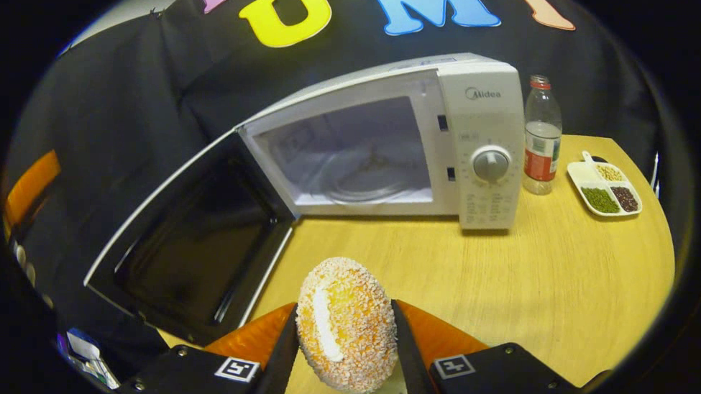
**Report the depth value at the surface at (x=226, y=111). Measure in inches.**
26.4

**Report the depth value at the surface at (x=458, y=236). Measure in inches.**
11.6

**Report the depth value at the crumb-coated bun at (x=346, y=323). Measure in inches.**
4.2

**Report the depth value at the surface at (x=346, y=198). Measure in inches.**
14.8

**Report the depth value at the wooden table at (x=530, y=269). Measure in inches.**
8.2

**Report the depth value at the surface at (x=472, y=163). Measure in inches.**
8.5

